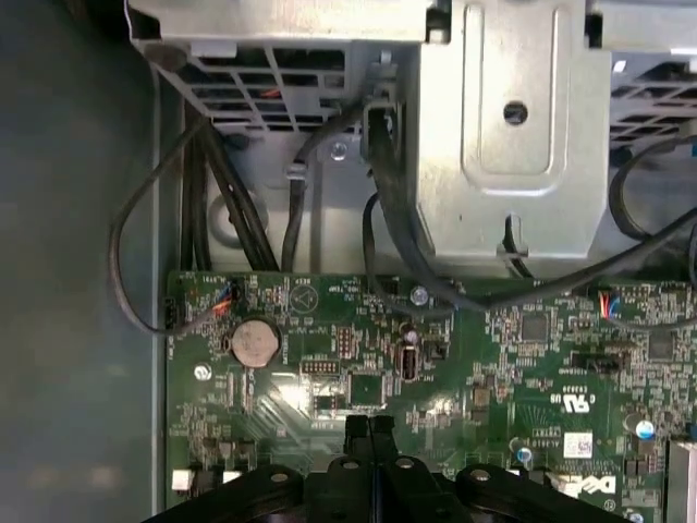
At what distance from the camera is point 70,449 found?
128 millimetres

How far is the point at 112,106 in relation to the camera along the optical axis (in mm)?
146

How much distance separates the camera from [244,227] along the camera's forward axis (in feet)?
0.648

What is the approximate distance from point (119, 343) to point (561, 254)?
0.147m

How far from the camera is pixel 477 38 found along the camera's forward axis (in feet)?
0.347

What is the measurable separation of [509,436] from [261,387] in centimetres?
11.3

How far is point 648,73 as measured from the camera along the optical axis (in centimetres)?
12.3

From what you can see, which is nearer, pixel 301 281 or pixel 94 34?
pixel 94 34

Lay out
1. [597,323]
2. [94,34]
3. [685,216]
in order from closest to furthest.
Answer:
[94,34] < [685,216] < [597,323]

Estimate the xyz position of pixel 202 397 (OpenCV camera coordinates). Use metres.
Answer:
(-0.064, 0.058, 0.190)

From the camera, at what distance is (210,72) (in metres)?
0.130

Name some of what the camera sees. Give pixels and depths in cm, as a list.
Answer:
- coin battery (253,341): 18.4 cm
- metal drive cage (512,131): 10.6 cm

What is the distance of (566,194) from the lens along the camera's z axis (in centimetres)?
10.7

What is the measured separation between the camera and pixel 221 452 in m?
0.189

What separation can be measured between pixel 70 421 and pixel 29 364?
1.05 inches

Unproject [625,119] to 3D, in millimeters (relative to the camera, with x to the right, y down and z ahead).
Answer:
(107, -56, 163)

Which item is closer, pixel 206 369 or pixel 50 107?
pixel 50 107
